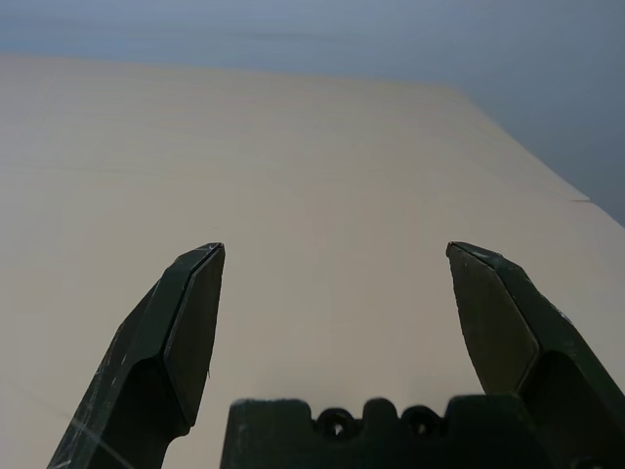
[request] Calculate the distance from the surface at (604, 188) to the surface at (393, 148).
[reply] 677 mm.
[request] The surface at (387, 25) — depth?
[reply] 664 mm.
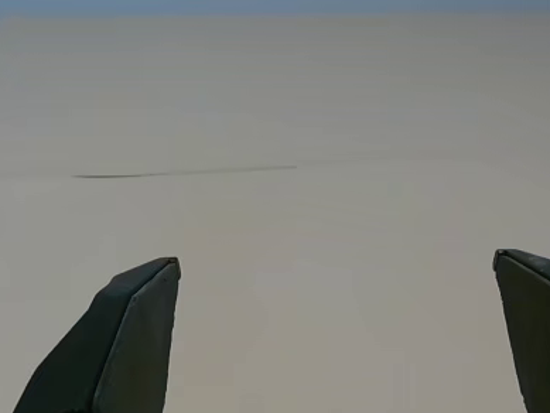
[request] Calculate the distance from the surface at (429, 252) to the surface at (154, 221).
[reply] 185 mm.
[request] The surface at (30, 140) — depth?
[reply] 503 mm.
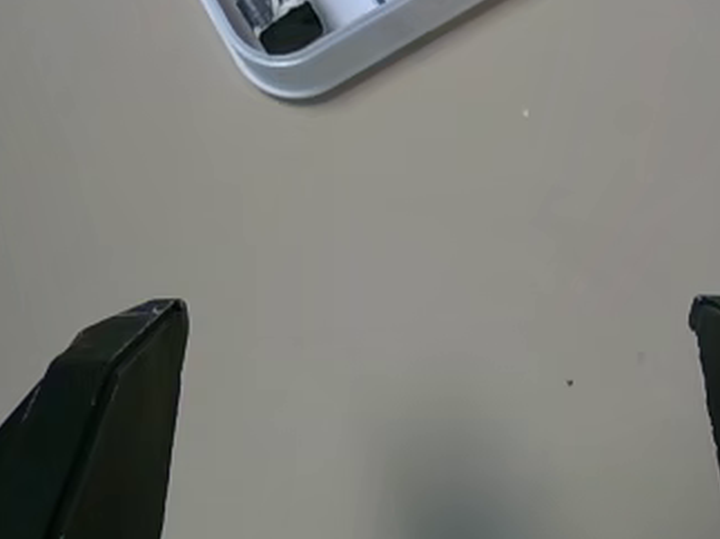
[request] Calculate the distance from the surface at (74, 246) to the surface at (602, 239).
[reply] 129 mm.
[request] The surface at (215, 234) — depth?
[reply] 215 mm.
